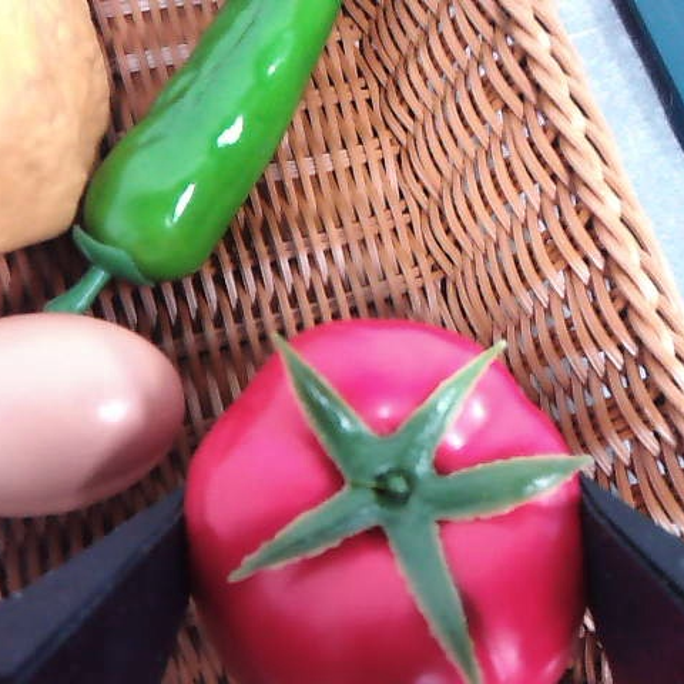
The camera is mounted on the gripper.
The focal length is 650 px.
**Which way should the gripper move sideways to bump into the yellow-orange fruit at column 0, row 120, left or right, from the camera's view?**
left

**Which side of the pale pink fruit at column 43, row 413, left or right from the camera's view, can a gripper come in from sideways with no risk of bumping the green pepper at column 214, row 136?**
left

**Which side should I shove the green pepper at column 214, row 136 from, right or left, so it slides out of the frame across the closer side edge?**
right

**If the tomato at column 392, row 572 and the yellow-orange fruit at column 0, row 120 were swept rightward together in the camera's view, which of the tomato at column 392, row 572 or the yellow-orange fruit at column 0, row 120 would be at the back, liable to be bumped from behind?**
the yellow-orange fruit

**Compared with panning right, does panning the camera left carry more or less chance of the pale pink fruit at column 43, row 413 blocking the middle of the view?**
more

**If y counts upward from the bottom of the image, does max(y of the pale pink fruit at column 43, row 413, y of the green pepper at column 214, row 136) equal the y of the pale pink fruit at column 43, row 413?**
no

